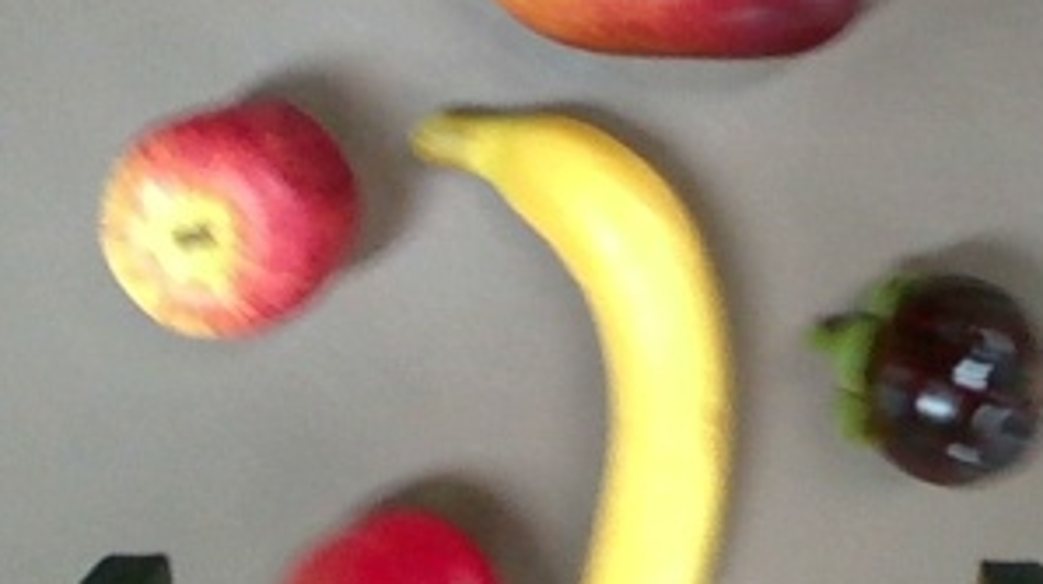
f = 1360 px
Q: What does the apple at (x=232, y=204) measure across in cm? Just the number.
A: 7.4
Q: Please estimate how far the apple at (x=232, y=204) lies from the banana at (x=596, y=204). [cm] Just the number.
A: 10.5
Q: please estimate depth for the apple at (x=232, y=204)
[cm] Just the number.
A: 38.9
